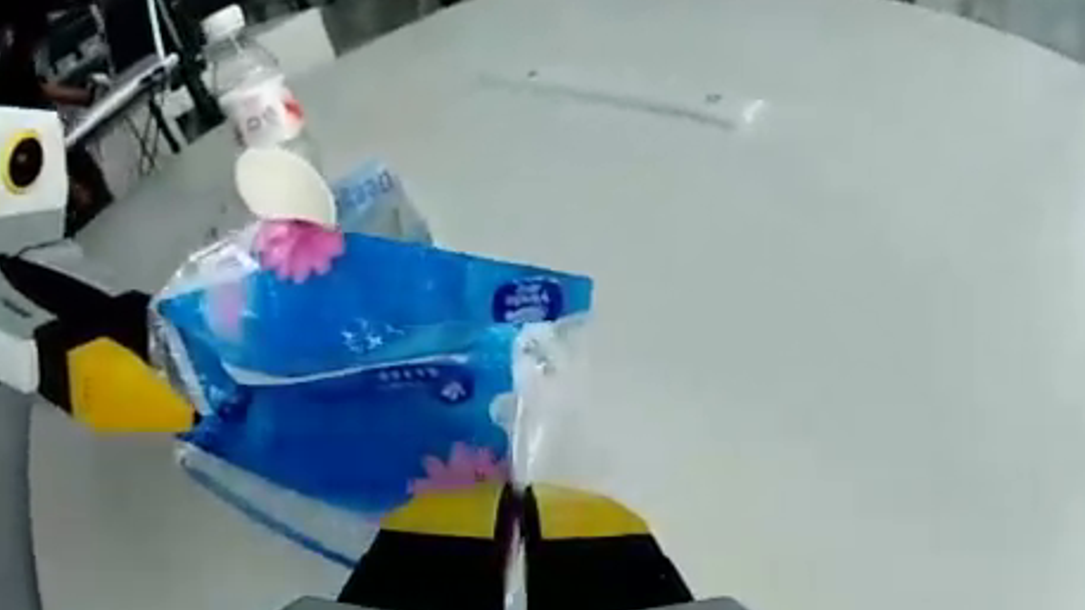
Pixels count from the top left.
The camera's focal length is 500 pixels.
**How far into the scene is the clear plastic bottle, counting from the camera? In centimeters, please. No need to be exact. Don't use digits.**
Thirty-two centimetres.

